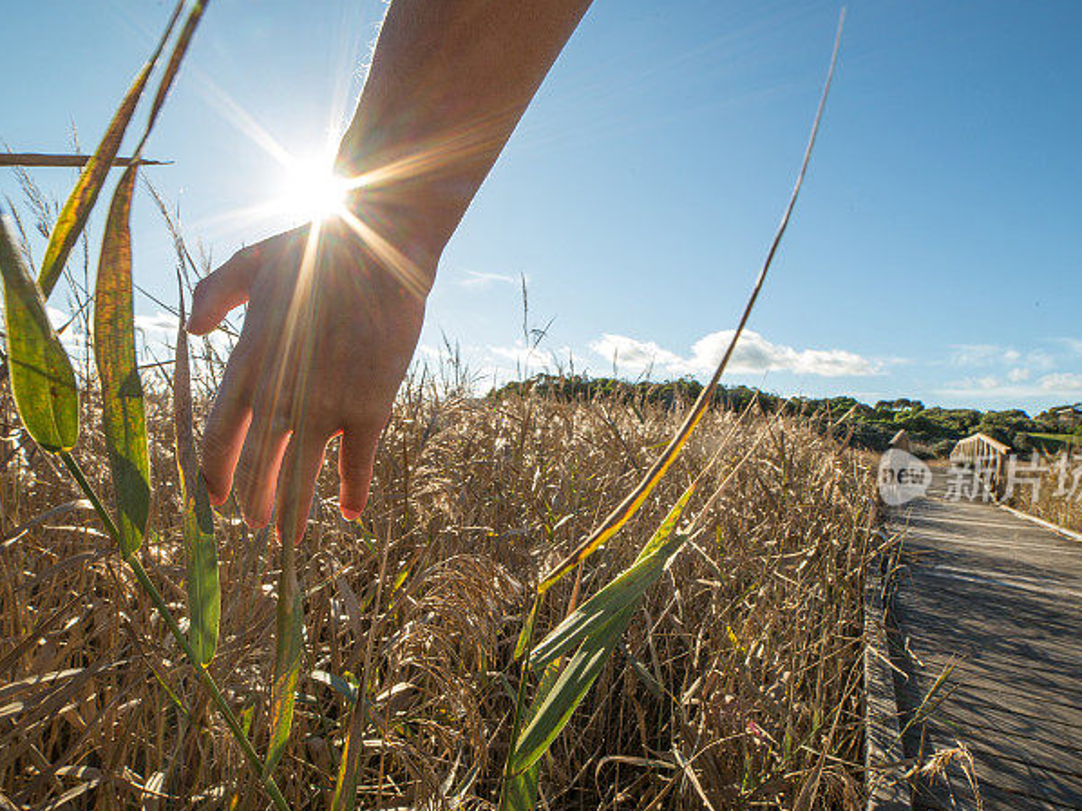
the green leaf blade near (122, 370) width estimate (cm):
1.8
